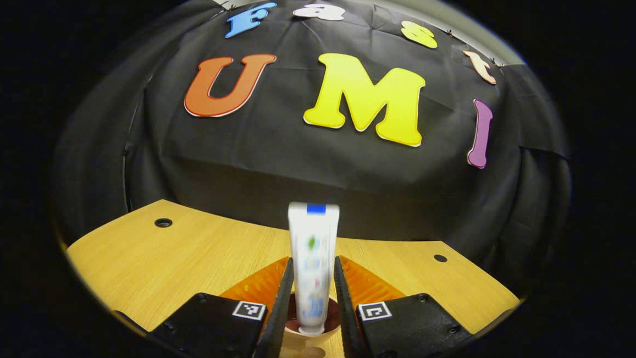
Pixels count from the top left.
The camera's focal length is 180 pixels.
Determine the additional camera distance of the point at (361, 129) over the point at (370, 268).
0.102 meters
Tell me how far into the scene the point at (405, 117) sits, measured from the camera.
0.430 meters
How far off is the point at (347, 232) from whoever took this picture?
0.462 meters
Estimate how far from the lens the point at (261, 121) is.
0.412 meters
